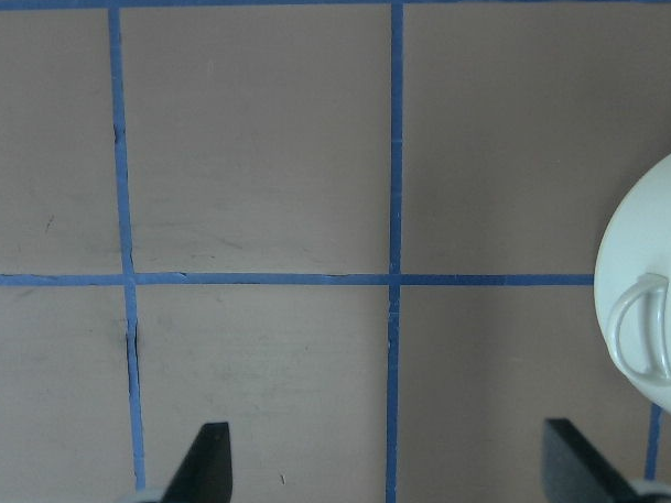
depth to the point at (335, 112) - 431 millimetres
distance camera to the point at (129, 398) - 479 millimetres
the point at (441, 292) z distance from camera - 450 millimetres
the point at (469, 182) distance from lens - 435 millimetres
